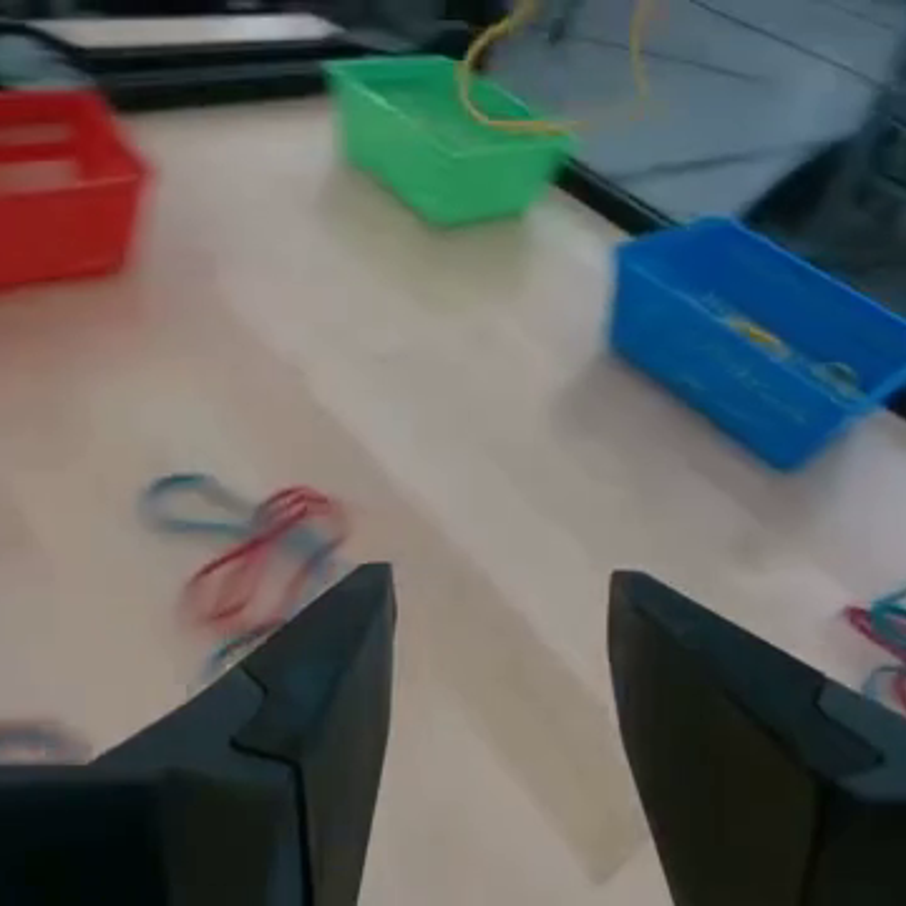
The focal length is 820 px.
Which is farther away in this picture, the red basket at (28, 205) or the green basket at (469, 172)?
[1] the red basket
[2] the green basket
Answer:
2
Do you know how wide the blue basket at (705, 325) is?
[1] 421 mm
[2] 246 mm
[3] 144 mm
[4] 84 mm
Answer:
3
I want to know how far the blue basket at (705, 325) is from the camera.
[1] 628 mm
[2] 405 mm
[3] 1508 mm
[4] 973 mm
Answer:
2
